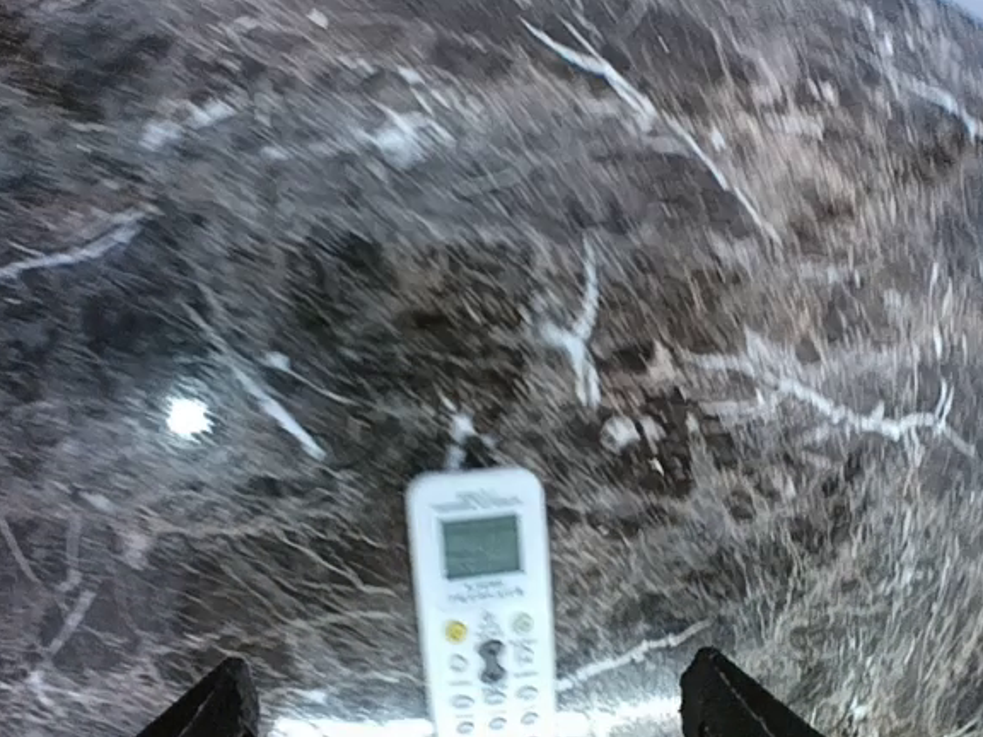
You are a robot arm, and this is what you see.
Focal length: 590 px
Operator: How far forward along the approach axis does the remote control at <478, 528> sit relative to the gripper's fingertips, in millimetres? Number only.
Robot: 105
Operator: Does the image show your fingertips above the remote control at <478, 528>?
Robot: no
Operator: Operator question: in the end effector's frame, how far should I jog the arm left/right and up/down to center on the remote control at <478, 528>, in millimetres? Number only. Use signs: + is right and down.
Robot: 4, 45
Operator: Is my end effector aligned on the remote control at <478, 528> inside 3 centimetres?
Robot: no
